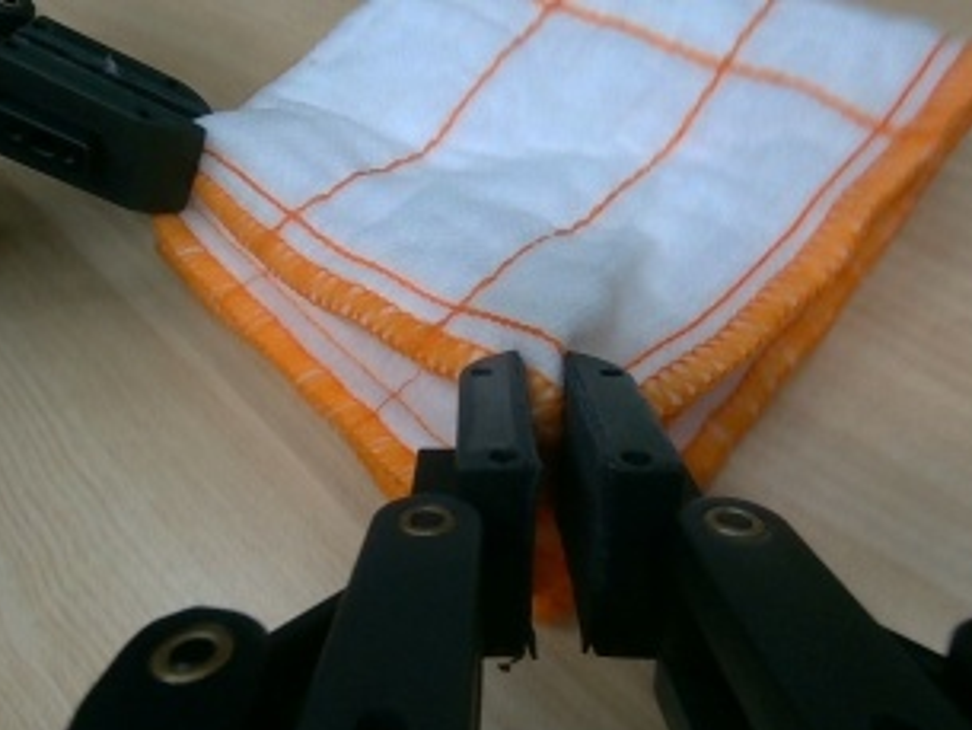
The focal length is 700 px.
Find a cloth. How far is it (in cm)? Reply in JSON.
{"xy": [610, 180], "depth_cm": 13.4}
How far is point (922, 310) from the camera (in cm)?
13.7
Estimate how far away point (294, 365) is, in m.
0.13
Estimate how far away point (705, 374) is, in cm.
10.0
